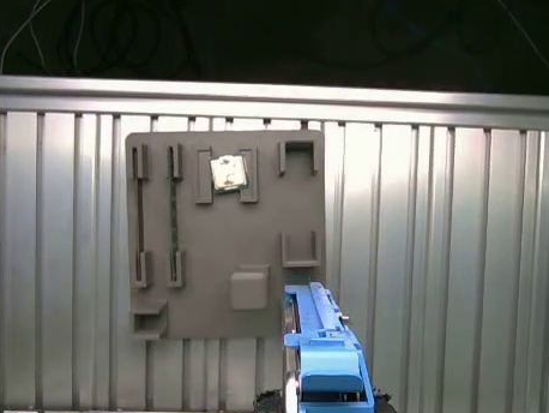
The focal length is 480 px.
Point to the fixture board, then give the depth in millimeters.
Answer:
[209,269], 502 millimeters

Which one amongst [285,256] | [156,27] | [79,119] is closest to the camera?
[285,256]

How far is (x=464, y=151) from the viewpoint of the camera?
50.9 centimetres

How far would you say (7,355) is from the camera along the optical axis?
19.92 inches

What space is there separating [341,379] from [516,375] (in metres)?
0.467

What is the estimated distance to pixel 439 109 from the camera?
1.682 ft

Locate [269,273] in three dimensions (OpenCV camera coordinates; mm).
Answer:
(-5, 71, 500)

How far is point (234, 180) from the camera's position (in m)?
0.489

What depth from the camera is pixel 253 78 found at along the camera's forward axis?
1330 millimetres

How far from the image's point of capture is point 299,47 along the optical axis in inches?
52.29

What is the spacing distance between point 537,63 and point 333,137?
1116mm

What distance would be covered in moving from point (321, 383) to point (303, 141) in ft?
1.257

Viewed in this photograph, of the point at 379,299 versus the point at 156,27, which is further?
the point at 156,27

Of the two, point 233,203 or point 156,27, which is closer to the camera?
point 233,203

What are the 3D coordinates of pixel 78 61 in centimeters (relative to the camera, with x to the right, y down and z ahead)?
(-53.8, -39.5, 134.3)

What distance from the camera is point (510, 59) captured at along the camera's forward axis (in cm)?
133.0

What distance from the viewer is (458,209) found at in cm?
50.7

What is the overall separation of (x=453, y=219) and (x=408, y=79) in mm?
919
